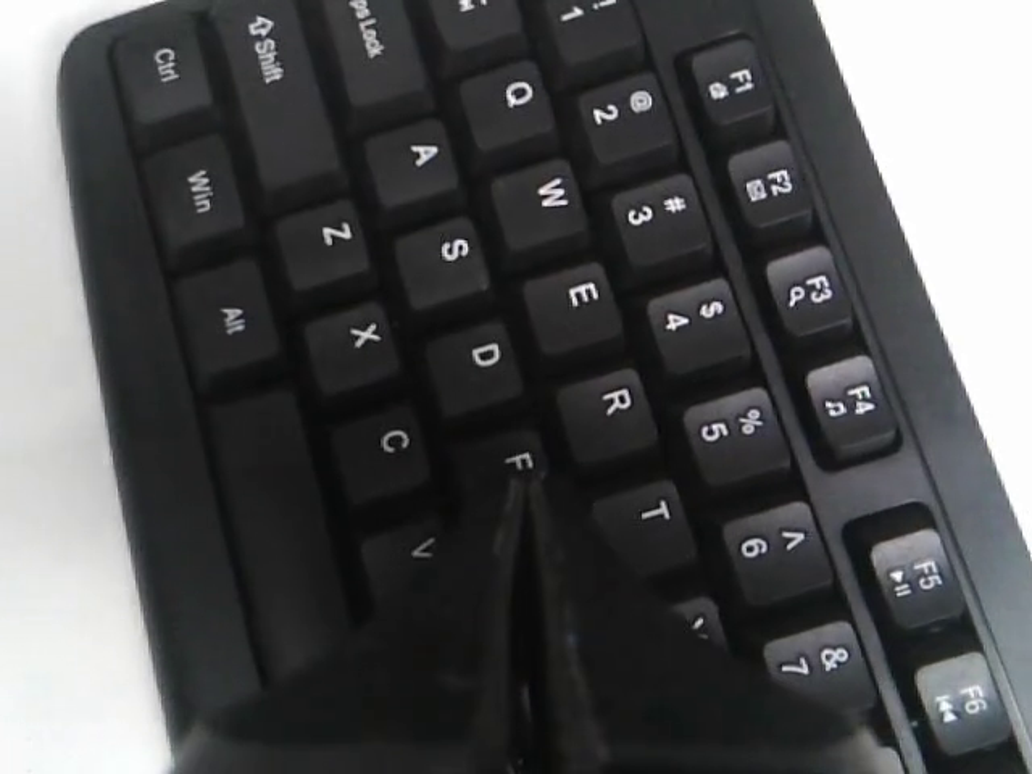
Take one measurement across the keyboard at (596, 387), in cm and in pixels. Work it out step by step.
Actual size ≈ 14.8 cm
Edges: (104, 387), (961, 387)
Size in pixels = 961 - 104 = 857 px
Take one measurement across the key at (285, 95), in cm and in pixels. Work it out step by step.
Actual size ≈ 1.4 cm
Edges: (240, 108), (316, 87)
Size in pixels = sqrt((316 - 240)^2 + (108 - 87)^2) = 79 px
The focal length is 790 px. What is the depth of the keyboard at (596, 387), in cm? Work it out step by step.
Distance = focal length * actual size / size in pixels = 790 * 14.8 / 857 = 13.6 cm
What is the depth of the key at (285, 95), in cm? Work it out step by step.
Distance = focal length * actual size / size in pixels = 790 * 1.4 / 79 = 14.0 cm
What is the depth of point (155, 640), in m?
0.14
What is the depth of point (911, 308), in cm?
13.4
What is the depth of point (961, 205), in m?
0.15
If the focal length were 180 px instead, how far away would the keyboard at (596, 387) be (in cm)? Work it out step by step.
Distance = focal length * actual size / size in pixels = 180 * 14.8 / 857 = 3.1 cm
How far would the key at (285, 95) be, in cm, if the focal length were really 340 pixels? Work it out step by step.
Distance = focal length * actual size / size in pixels = 340 * 1.4 / 79 = 6.0 cm
